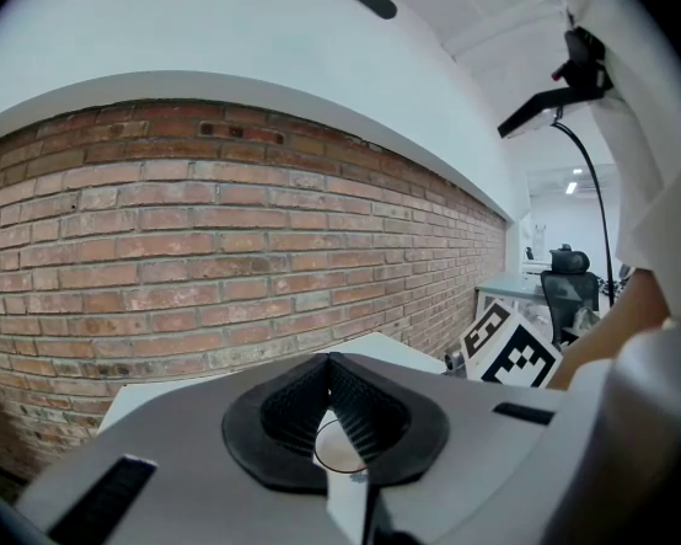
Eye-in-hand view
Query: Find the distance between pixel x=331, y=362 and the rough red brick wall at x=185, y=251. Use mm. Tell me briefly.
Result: About 423 millimeters apart.
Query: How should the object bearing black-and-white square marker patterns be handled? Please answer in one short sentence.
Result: It should be held by its edges so that the printed patterns are neither covered nor smudged.
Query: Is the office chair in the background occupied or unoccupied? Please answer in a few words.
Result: It appears unoccupied.
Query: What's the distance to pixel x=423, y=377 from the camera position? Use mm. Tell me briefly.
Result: The depth is 76 millimeters.
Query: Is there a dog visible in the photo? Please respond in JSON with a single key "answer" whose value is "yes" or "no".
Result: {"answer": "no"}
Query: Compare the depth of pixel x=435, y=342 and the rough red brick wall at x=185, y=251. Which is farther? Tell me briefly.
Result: pixel x=435, y=342
